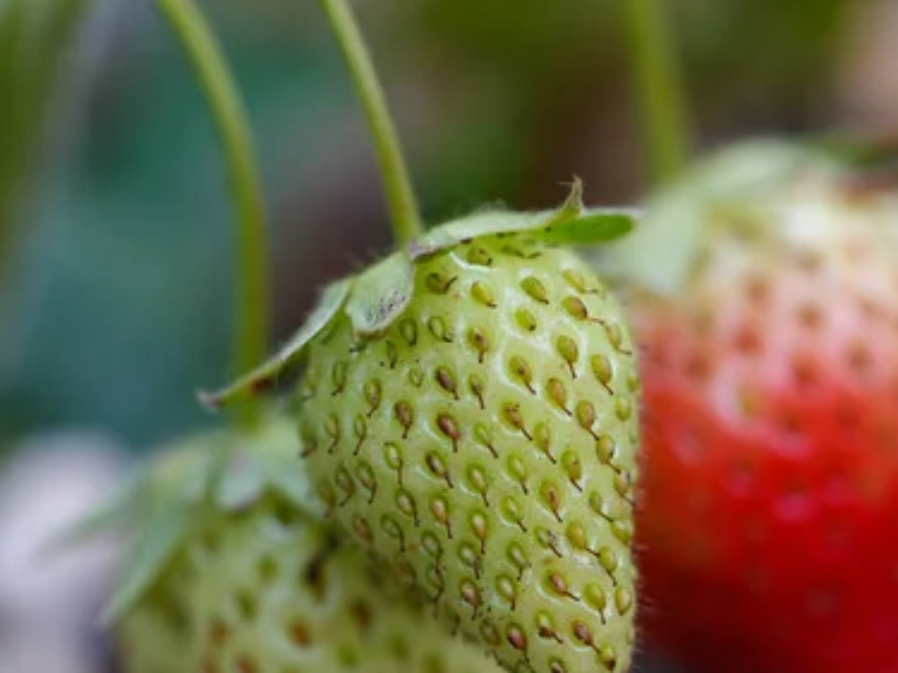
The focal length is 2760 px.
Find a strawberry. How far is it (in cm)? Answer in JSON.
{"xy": [822, 458], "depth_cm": 17.8}
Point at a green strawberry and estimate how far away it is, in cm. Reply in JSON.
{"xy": [484, 439], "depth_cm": 14.6}
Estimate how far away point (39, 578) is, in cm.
22.1
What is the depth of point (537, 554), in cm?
14.5
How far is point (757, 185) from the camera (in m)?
0.18
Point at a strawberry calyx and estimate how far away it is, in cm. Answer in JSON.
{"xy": [398, 276], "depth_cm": 14.8}
